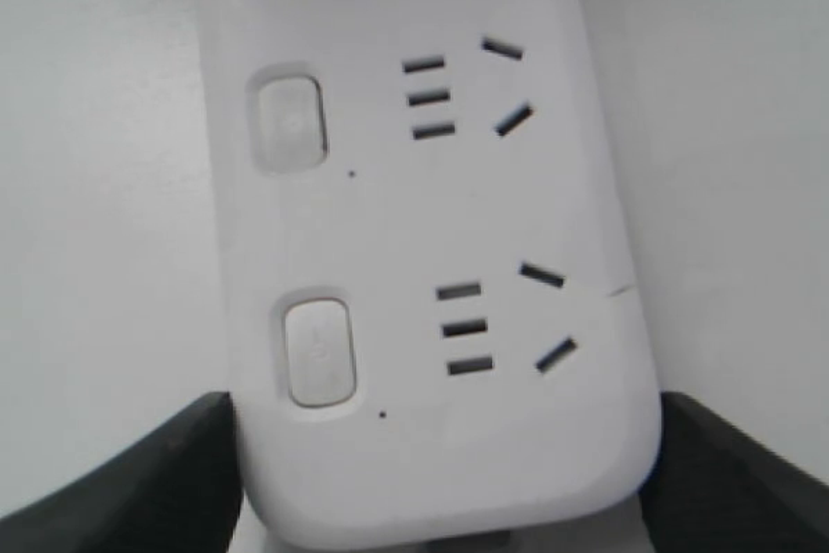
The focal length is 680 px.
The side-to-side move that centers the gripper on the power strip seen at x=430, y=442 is 0.3 cm left.
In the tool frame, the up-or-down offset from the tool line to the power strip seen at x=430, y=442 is 1.2 cm up.
